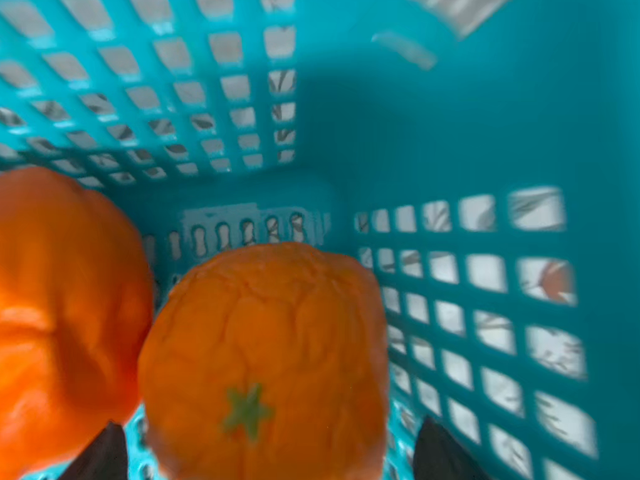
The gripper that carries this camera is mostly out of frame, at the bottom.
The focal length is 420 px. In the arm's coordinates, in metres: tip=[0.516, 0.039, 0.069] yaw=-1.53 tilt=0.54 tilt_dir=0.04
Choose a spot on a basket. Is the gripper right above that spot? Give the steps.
Basket: at (639, 168)
Spot straight below the gripper: (281, 451)
Offset right in the image ≈ 0.043 m
Offset up in the image ≈ 0.052 m
Image right, in the arm's axes = (cos(yaw), sin(yaw)) = (cos(-1.53), sin(-1.53)) = (0.041, -0.999)
Image up, in the arm's axes = (-sin(yaw), cos(yaw)) = (0.999, 0.041)
Move = offset right × image right + offset up × image up = 0.043 × (0.041, -0.999) + 0.052 × (0.999, 0.041) = (0.054, -0.041) m
Target = tip + move = (0.516, 0.039) + (0.054, -0.041) = (0.570, -0.002) m
Length of the move = √(0.054² + (-0.041)²) = 0.068 m
Lined up (within 0.02 m)? 0.068 ≥ 0.02, so no
